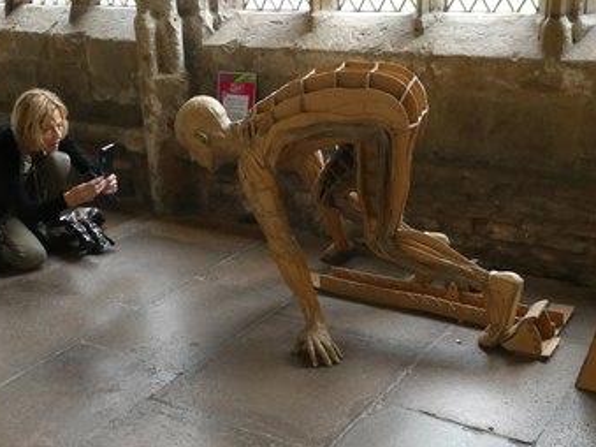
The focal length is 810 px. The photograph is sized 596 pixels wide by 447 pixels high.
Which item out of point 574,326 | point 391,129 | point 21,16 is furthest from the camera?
point 21,16

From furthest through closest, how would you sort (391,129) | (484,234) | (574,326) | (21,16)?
(21,16) → (484,234) → (574,326) → (391,129)

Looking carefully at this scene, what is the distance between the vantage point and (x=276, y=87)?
5074 mm

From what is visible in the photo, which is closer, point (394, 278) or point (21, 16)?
point (394, 278)

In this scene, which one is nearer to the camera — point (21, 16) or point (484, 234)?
point (484, 234)

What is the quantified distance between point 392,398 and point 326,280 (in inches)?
45.7

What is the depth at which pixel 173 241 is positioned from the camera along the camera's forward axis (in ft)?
17.1

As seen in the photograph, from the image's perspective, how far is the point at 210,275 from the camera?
4646mm

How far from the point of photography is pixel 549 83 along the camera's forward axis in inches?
163

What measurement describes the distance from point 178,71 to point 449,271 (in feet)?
8.49

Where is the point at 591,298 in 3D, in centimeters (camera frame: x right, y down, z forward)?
(150, 38, 417)

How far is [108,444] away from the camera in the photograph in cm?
306

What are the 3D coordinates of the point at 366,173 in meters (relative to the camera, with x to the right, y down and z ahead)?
(0.29, -0.21, 3.48)

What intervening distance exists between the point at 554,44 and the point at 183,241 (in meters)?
2.51

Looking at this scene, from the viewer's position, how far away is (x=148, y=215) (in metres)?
5.74

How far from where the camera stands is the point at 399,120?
3180 millimetres

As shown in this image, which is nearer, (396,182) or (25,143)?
(396,182)

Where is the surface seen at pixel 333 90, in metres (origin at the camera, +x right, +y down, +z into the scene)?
(0.14, -0.53, 3.24)

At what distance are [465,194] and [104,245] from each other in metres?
2.23

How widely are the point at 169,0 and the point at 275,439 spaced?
3.23 meters

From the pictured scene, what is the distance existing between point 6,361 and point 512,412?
226 centimetres

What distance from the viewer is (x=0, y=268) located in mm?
4814

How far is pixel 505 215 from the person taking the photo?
4.43 m
